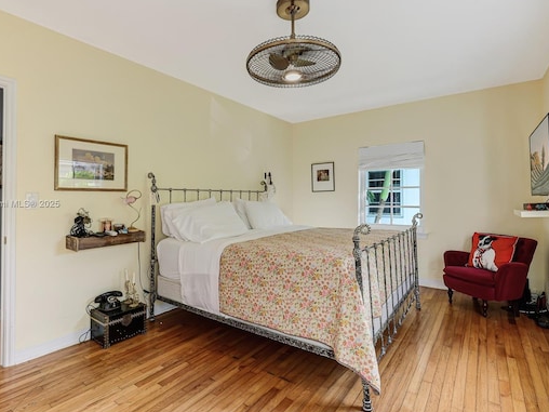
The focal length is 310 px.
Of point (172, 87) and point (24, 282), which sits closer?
point (24, 282)

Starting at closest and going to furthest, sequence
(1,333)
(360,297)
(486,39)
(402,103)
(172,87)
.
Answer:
1. (360,297)
2. (1,333)
3. (486,39)
4. (172,87)
5. (402,103)

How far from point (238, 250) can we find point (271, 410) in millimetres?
1101

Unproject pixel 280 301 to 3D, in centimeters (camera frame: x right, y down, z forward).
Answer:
(4, 66, 215)

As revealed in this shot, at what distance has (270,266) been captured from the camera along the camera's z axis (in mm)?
2227

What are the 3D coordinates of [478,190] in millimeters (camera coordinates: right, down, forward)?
(2619, -196, 4020)

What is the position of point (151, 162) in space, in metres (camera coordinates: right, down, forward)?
(-1.31, -0.46, 3.23)

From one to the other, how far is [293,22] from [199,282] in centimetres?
217

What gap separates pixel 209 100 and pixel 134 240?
2.06 metres

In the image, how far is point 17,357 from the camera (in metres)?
2.28

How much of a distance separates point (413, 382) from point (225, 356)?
4.51ft

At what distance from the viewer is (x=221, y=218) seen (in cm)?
320

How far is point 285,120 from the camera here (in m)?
5.44

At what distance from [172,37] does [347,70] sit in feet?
5.95

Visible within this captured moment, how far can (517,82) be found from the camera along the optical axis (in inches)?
147

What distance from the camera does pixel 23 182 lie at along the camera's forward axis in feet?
7.61

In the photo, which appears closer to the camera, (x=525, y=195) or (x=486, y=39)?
(x=486, y=39)

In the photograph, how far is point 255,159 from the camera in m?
4.77

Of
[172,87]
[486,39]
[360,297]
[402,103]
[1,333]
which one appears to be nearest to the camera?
[360,297]

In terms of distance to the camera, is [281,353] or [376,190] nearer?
[281,353]

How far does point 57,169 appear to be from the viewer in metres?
2.49

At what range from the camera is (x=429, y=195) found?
14.3ft

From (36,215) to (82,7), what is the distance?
1617 mm
